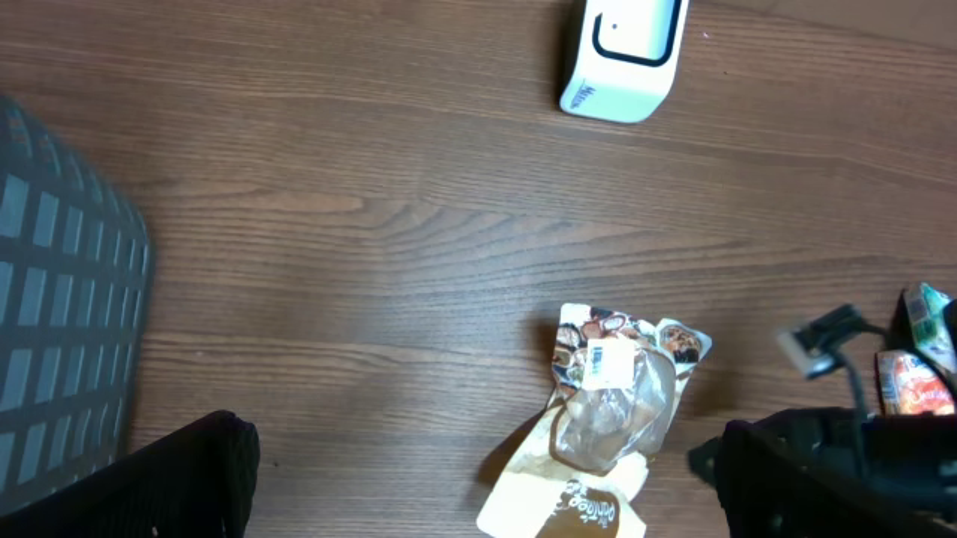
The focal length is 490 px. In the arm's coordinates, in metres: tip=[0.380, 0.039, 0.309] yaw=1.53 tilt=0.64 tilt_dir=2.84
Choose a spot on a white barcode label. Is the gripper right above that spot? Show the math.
White barcode label: at (609, 360)
Going straight down, the gripper lands at: (403, 371)
Error right in the picture ≈ 0.159 m
Error up in the picture ≈ 0.011 m
Picture right, in the arm's axes = (cos(yaw), sin(yaw)) = (cos(1.53), sin(1.53)) = (0.041, 0.999)
Picture up, in the arm's axes = (-sin(yaw), cos(yaw)) = (-0.999, 0.041)
Move = error right · picture right + error up · picture up = 0.159 · (0.041, 0.999) + 0.011 · (-0.999, 0.041) = (-0.004, 0.159) m
Goal = tip + move = (0.380, 0.039) + (-0.004, 0.159) = (0.376, 0.198) m
Length of the move = √((-0.004)² + 0.159²) = 0.159 m
Lined up (within 0.02 m)? 0.159 ≥ 0.02, so no
